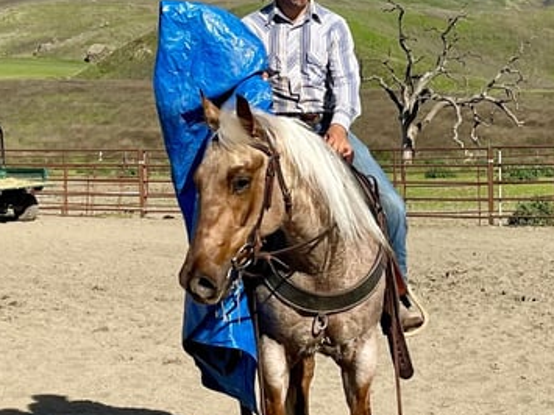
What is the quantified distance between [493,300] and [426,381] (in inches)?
123

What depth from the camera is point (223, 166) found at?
3.92 metres

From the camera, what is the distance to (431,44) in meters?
69.9

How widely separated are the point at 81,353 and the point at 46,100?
114 ft

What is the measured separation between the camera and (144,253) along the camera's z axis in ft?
49.9

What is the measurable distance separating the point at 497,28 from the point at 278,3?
75015 mm

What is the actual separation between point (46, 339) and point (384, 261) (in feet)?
19.6

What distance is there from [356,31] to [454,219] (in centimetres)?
4392

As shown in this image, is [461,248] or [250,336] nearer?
[250,336]

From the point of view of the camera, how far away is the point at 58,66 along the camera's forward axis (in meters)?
71.4

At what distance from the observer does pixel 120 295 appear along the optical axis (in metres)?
12.0

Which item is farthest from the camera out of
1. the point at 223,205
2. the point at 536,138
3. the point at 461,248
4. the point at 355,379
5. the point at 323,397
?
the point at 536,138

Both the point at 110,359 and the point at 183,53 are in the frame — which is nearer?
the point at 183,53

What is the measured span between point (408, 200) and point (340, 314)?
16595 mm

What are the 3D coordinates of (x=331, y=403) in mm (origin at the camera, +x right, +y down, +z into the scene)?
(415, 1470, 7552)

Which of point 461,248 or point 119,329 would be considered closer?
point 119,329

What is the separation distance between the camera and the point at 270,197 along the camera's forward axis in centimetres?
412

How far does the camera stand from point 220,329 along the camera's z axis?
15.8ft

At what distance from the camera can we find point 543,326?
9578mm

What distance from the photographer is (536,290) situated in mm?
11076

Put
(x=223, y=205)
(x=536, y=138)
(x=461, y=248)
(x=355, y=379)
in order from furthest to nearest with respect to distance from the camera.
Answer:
1. (x=536, y=138)
2. (x=461, y=248)
3. (x=355, y=379)
4. (x=223, y=205)

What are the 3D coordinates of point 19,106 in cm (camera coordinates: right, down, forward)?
(-1069, -421, 4211)

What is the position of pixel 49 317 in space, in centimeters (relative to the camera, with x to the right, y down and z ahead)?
(-242, 117, 1088)
